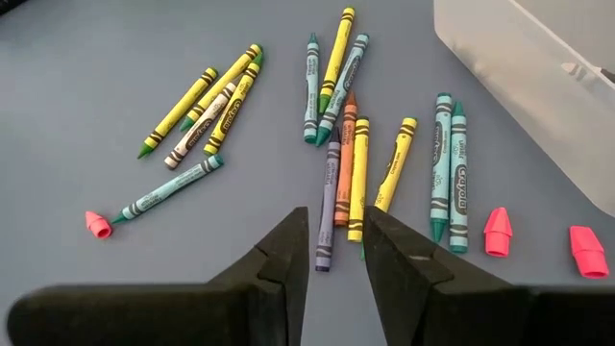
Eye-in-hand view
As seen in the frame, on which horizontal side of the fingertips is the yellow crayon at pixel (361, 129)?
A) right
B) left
A

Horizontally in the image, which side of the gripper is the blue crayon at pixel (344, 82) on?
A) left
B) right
B

